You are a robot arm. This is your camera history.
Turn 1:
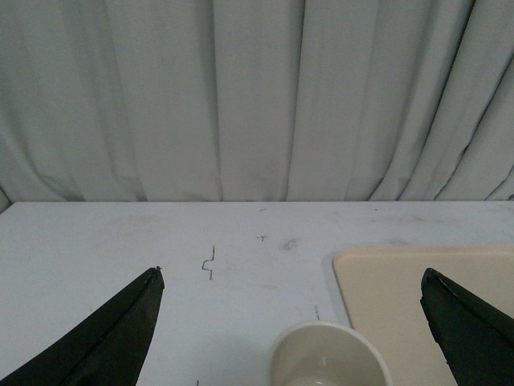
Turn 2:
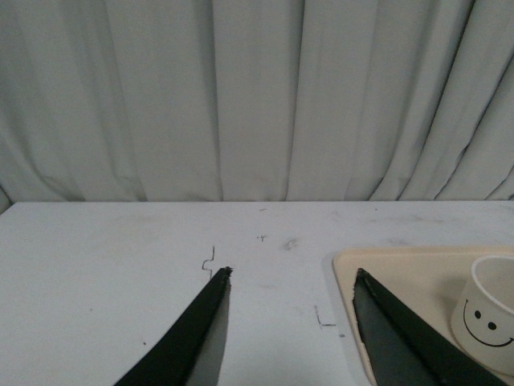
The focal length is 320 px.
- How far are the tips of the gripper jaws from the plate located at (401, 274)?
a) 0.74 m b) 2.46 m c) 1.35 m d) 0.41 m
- d
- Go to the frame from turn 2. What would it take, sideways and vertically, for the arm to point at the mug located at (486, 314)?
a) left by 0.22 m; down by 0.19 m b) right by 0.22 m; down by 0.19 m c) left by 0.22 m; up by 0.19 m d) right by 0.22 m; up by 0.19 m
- b
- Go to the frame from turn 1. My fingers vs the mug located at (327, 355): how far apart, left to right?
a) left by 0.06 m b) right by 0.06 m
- b
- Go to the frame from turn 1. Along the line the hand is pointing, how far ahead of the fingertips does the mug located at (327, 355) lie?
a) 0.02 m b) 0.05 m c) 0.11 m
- c
